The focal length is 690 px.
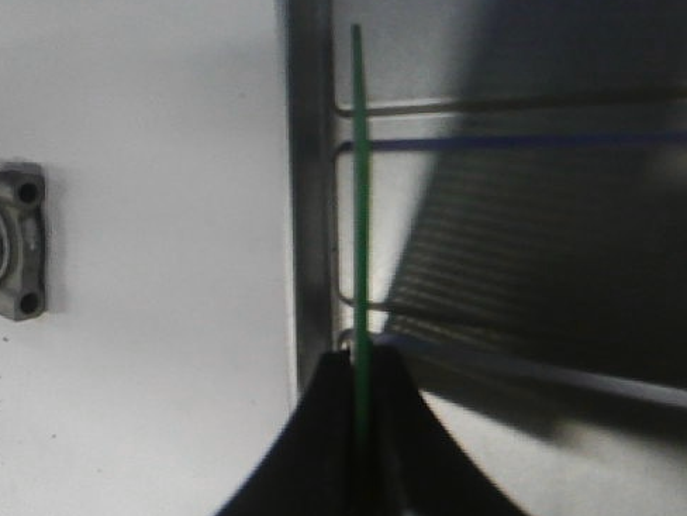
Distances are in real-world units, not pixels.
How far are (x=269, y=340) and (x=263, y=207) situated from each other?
3.6 cm

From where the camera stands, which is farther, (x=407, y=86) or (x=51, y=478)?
(x=51, y=478)

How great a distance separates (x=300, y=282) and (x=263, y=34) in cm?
6.4

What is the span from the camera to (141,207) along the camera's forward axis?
0.706 feet

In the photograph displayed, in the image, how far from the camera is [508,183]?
13.2 cm

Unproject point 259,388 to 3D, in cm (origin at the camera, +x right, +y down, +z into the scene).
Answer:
(-2.3, 3.5, 19.2)

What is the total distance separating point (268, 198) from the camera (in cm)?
18.0

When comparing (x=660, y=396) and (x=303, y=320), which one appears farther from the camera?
(x=303, y=320)

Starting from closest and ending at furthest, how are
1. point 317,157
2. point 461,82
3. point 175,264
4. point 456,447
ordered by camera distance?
point 456,447
point 461,82
point 317,157
point 175,264

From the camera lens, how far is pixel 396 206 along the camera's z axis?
150mm

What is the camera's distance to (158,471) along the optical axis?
0.229m

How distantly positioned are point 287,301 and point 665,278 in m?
0.084

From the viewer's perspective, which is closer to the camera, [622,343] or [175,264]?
[622,343]

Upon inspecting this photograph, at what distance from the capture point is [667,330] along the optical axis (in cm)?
11.9

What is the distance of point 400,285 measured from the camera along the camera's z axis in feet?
0.500

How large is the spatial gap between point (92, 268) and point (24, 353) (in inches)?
2.56

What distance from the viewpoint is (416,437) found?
86mm

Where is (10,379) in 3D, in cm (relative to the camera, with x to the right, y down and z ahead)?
(-13.5, 4.9, 28.8)

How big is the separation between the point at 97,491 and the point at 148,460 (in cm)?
3.8

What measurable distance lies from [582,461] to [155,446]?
14.3 cm

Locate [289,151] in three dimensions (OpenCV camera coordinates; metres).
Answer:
(-0.013, -0.025, 0.160)

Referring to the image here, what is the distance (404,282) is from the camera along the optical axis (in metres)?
0.151

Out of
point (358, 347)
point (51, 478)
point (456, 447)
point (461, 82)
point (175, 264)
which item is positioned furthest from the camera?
point (51, 478)
